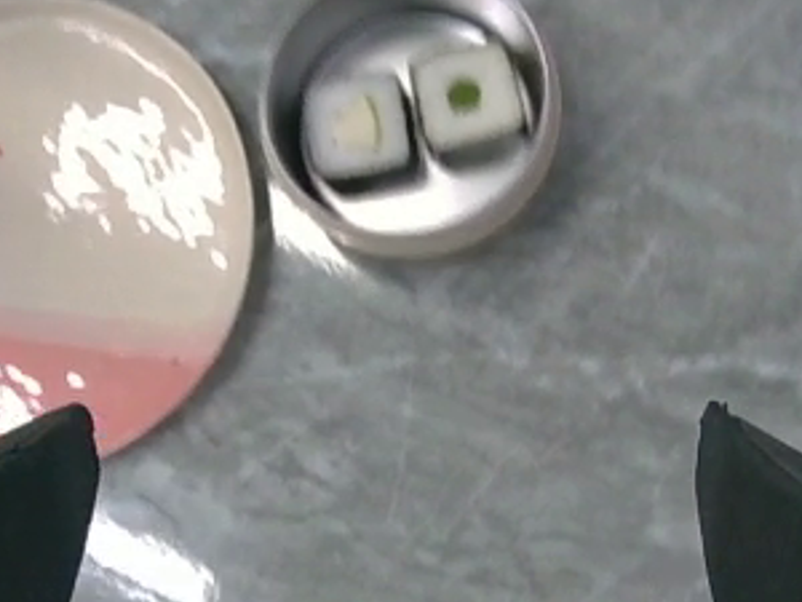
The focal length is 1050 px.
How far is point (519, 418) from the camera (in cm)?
42.9
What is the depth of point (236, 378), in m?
0.442
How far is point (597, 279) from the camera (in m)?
0.434
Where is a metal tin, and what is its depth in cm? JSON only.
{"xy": [391, 14], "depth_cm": 43.4}
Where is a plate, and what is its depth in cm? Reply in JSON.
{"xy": [22, 215], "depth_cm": 45.2}
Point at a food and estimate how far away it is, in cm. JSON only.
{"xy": [469, 94], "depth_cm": 41.9}
